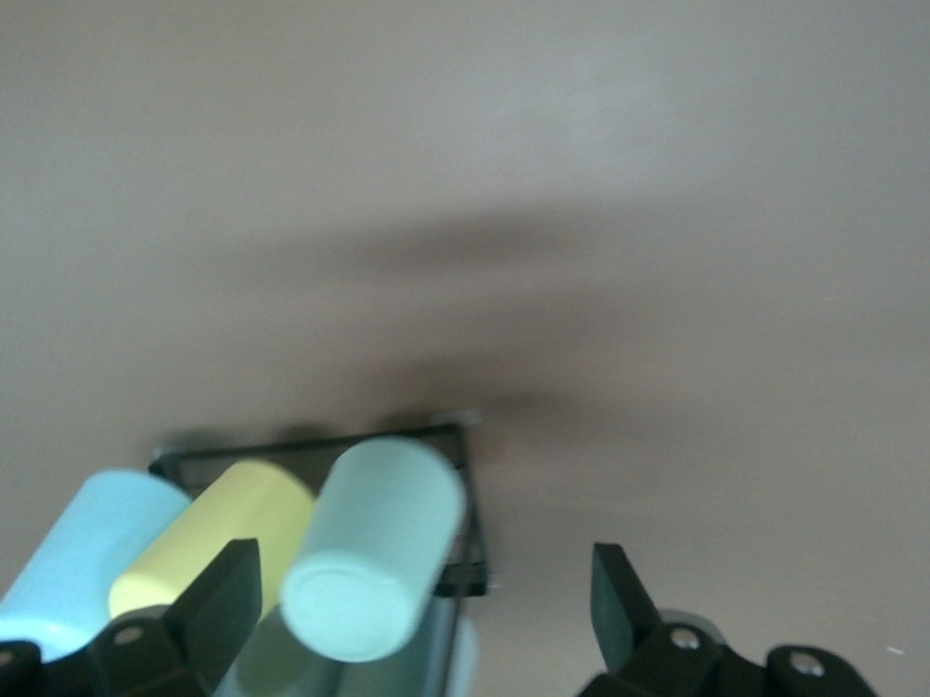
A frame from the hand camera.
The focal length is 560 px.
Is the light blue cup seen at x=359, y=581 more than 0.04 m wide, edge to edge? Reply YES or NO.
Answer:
YES
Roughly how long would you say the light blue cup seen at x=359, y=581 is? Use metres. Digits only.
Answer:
0.104
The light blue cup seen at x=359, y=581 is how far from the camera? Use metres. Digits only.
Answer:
0.226
